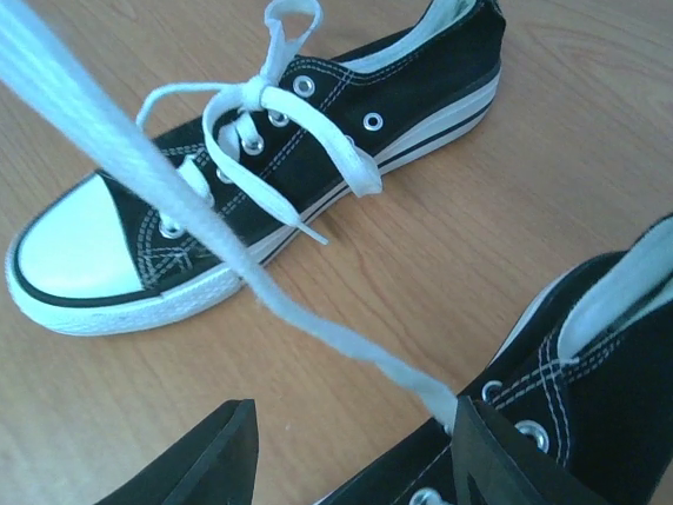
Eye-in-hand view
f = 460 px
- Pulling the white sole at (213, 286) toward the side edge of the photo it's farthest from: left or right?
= right
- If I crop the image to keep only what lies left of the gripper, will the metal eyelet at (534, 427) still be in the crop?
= no
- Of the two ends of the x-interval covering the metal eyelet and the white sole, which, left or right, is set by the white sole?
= left
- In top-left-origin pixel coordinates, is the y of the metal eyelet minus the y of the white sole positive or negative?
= positive
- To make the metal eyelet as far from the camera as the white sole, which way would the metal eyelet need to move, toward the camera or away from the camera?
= away from the camera
